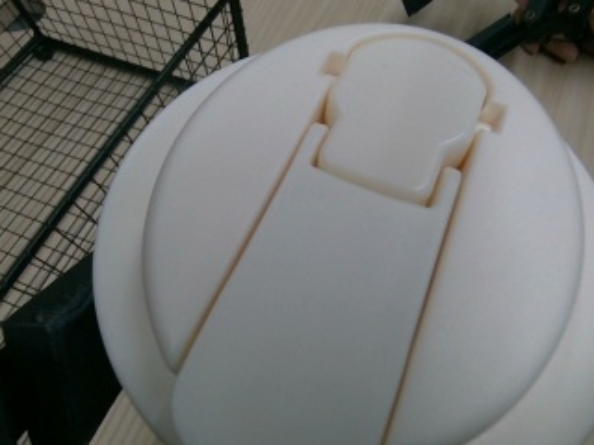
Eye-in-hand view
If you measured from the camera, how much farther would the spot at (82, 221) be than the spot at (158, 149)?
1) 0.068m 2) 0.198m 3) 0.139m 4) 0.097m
2) 0.198m
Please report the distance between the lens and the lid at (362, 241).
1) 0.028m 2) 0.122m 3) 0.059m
3) 0.059m
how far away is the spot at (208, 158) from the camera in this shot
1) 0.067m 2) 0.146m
1) 0.067m
